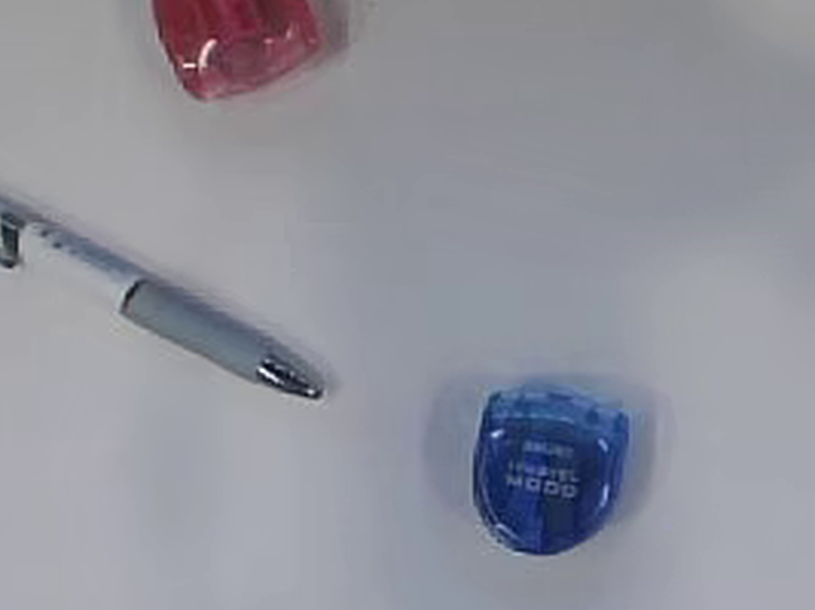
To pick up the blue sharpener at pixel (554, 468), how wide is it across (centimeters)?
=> approx. 3.9 cm
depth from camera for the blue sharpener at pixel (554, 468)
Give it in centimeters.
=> approx. 37.0 cm
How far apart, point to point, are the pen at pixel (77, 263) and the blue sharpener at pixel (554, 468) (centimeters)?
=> approx. 13.9 cm
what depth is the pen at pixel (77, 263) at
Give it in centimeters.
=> approx. 39.5 cm
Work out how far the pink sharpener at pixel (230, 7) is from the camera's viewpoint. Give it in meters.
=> approx. 0.387 m
